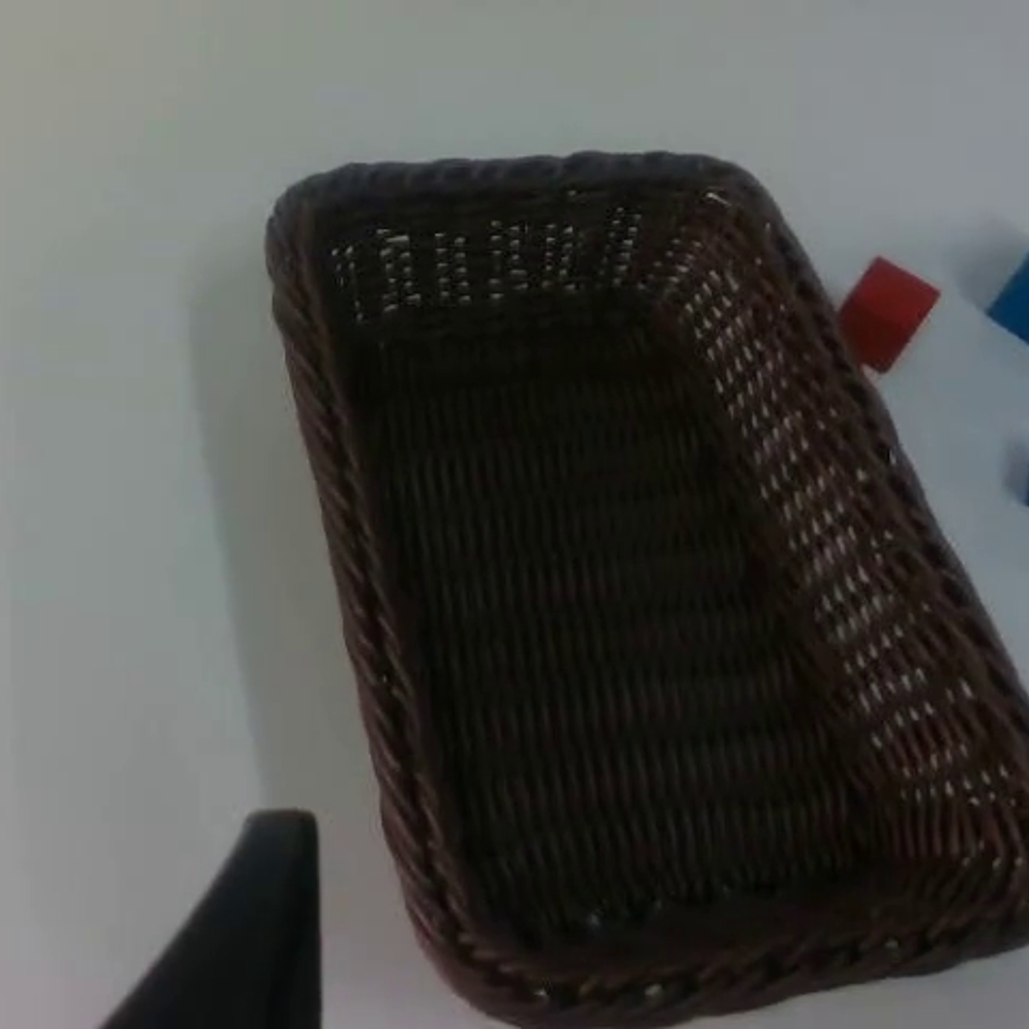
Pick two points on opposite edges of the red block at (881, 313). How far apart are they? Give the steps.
True size ≈ 2.9 cm
Edge pixels: (852, 294), (915, 336)
Apparent size = sqrt((915 - 852)^2 + (336 - 294)^2) = 76 px
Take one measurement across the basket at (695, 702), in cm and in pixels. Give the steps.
True size ≈ 18.8 cm
Edge pixels: (347, 630), (925, 508)
Apparent size = sqrt((925 - 347)^2 + (630 - 508)^2) = 591 px
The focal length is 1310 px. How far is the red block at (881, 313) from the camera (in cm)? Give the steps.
Depth = focal length * true size / apparent size = 1310 * 2.9 / 76 = 50.0 cm
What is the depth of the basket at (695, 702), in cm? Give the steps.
Depth = focal length * true size / apparent size = 1310 * 18.8 / 591 = 41.7 cm
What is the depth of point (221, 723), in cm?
42.0
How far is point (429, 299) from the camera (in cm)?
50.9
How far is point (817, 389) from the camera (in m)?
0.455
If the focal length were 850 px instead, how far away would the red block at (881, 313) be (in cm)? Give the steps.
Depth = focal length * true size / apparent size = 850 * 2.9 / 76 = 32.4 cm
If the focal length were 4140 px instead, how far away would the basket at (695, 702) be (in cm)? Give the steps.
Depth = focal length * true size / apparent size = 4140 * 18.8 / 591 = 131.7 cm
